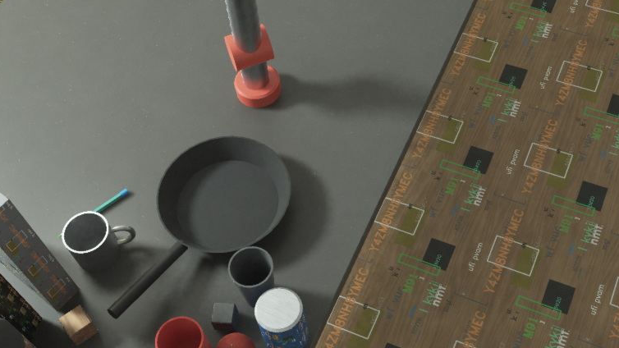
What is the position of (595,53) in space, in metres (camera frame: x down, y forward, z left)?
(-0.396, 2.738, -0.941)

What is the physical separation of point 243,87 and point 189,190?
231 millimetres

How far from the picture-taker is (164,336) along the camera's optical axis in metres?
1.30

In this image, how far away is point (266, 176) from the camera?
1.52 metres

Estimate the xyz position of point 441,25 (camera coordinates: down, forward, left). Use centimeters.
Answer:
(-29.9, 168.0, -26.6)

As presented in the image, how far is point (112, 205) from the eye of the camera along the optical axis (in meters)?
1.52

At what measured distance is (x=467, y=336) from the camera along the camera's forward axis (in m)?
2.26

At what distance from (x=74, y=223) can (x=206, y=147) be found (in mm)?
272

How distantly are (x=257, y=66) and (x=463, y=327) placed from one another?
1097 mm

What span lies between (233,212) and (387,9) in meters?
0.56

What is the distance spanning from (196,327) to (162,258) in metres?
0.15

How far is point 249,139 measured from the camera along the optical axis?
1517 mm

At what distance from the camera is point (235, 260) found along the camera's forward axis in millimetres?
1326

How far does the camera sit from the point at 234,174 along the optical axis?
1.53 meters

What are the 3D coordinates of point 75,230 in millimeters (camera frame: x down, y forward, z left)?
(98, 1445, 406)

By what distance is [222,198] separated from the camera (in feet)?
4.93

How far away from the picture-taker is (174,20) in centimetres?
175.3
